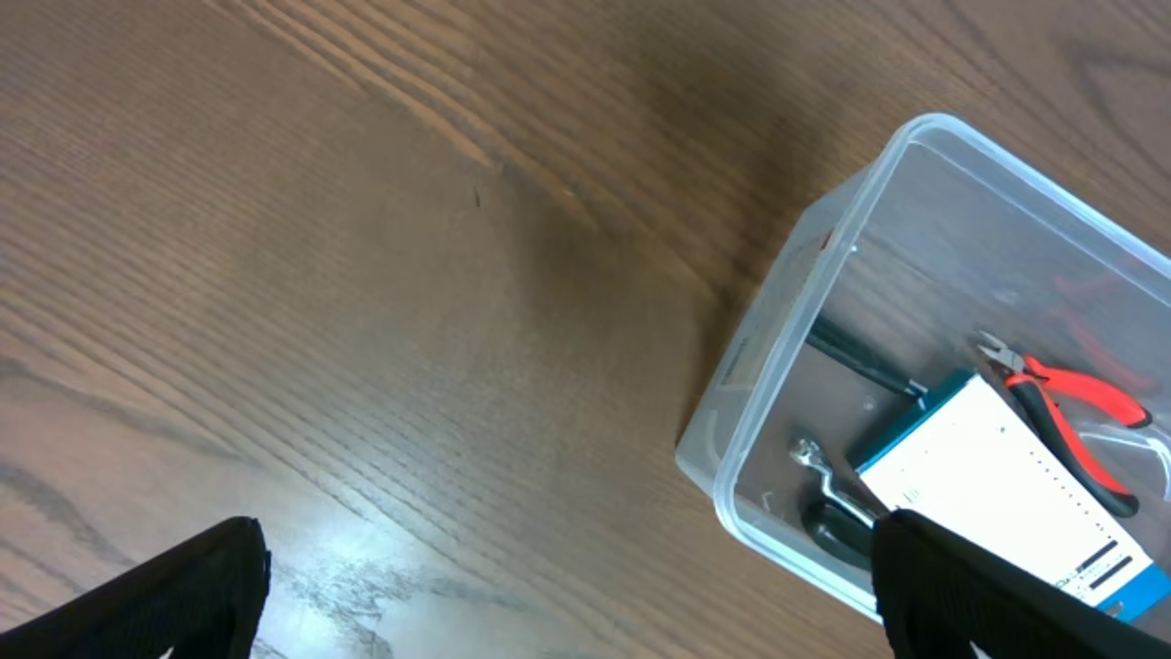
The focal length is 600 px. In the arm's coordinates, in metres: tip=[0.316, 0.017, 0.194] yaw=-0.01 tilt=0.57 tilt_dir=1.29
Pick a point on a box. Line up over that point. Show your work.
Box: pixel (948, 248)
Where the gripper would land: (519, 433)
Gap right in the image ~ 0.244 m
Gap up in the image ~ 0.105 m
Image right, in the arm's axes = (cos(yaw), sin(yaw)) = (cos(-0.01), sin(-0.01)) = (1.000, -0.010)
Image up, in the arm's axes = (-sin(yaw), cos(yaw)) = (0.010, 1.000)
Move = gap right * image right + gap up * image up = 0.244 * (1.000, -0.010) + 0.105 * (0.010, 1.000) = (0.245, 0.103) m
Target = tip + move = (0.316, 0.017) + (0.245, 0.103) = (0.561, 0.120) m
Distance to move = sqrt(0.245**2 + 0.103**2) = 0.266 m
Lined up before the move (within 0.02 m)? 0.266 >= 0.02, so no
